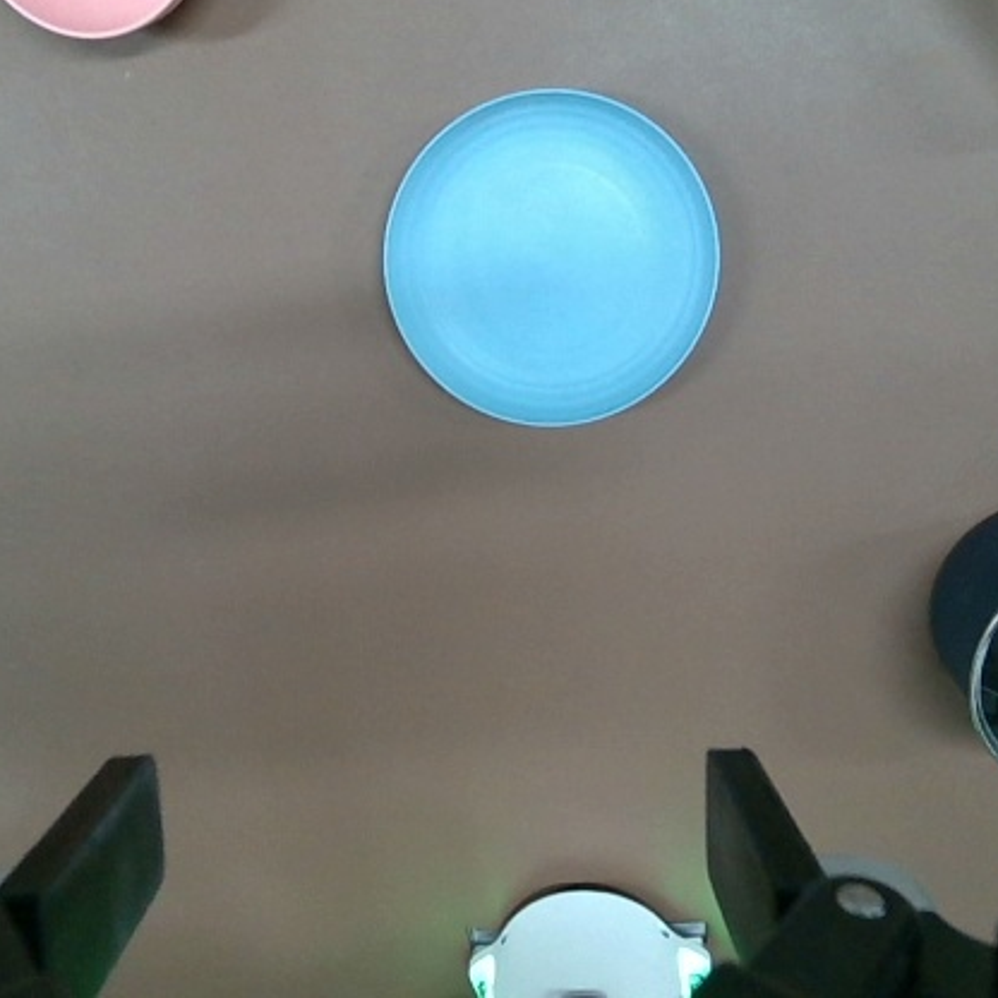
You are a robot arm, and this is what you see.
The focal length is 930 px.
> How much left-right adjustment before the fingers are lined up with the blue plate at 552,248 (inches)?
Should be 2 inches to the right.
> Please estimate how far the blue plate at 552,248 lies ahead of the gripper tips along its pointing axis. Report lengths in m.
About 0.42 metres along the axis.
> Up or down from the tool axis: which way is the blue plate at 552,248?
Go up.
